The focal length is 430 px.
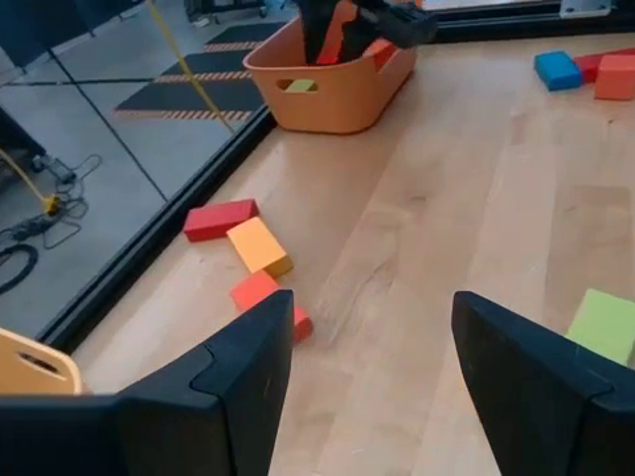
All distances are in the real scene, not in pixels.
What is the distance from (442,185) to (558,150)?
0.10 m

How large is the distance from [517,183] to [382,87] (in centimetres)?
17.0

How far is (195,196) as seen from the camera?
406mm

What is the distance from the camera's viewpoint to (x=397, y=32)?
0.36 meters

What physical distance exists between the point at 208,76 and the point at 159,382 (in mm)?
3338

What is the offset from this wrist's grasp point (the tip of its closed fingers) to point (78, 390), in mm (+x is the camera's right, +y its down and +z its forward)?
(-118, 47, 80)

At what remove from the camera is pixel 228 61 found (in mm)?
3202

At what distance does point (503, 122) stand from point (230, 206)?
10.32 inches

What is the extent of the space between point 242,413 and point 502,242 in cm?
26.5

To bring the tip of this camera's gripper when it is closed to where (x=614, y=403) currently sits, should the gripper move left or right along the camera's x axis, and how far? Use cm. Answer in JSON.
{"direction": "right", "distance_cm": 2.5}

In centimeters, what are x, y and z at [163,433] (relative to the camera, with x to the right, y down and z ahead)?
(-1.5, 1.9, 4.3)

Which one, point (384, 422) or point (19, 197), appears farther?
point (19, 197)

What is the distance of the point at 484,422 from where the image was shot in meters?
0.09

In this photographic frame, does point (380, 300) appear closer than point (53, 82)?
Yes

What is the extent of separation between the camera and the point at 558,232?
0.29 m

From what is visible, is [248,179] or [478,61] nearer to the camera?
[248,179]

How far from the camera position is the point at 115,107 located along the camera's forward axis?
3098 millimetres

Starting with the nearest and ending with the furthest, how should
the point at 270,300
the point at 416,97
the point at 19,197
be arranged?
the point at 270,300, the point at 416,97, the point at 19,197

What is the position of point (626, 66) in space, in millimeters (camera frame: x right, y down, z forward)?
(269, -149, 360)

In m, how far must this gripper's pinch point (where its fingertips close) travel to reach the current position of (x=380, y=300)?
0.18

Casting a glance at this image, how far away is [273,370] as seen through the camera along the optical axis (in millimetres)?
84

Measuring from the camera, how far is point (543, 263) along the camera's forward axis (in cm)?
27.0

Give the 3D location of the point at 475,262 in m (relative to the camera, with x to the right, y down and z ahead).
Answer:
(0.107, 0.016, 0.285)

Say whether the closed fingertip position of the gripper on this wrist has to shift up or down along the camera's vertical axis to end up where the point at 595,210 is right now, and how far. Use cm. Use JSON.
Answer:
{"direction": "up", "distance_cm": 3.9}

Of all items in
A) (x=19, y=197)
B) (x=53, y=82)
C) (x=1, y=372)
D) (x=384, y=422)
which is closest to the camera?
(x=384, y=422)

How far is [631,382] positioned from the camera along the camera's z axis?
0.06 m

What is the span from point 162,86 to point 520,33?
313.1 centimetres
